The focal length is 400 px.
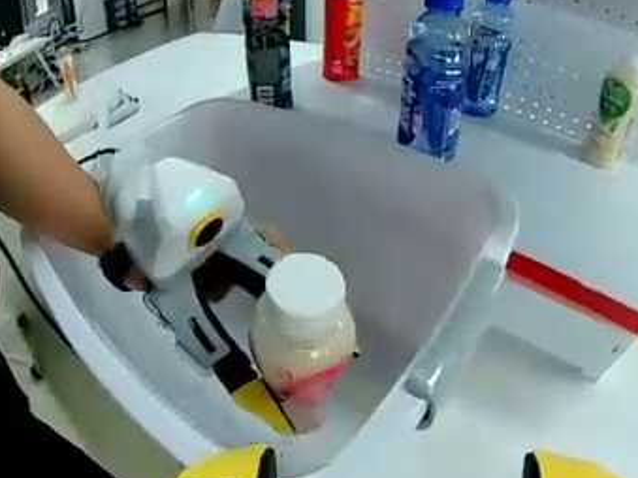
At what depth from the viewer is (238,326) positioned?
49.7cm

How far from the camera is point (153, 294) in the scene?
0.797ft

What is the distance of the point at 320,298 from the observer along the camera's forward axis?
187 millimetres

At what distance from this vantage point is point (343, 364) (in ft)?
0.69

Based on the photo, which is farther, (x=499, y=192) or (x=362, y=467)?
(x=499, y=192)

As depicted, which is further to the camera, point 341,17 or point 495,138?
point 341,17

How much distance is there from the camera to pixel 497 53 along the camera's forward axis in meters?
0.48

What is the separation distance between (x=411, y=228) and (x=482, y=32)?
1.072 ft

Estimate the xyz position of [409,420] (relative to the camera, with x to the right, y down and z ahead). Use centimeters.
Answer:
(4.1, 8.9, 17.6)

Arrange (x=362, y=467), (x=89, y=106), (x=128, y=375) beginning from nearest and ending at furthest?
1. (x=362, y=467)
2. (x=128, y=375)
3. (x=89, y=106)

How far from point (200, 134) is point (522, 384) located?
0.51 metres

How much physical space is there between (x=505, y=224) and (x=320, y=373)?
17.8 cm

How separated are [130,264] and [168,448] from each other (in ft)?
0.47

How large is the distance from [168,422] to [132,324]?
1.104ft

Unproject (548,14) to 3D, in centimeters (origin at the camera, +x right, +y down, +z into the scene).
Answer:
(33.0, -36.0, 46.5)

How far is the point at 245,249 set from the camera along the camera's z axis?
0.28 meters

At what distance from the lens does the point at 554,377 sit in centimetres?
40.3

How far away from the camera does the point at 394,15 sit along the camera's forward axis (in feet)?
2.12

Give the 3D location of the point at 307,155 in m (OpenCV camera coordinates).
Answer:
(-0.014, -0.093, 0.435)

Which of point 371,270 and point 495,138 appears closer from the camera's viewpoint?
point 371,270

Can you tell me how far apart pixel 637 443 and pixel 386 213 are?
414 mm

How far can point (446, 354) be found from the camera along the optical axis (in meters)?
0.19

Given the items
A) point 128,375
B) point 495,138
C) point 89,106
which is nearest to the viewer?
point 128,375
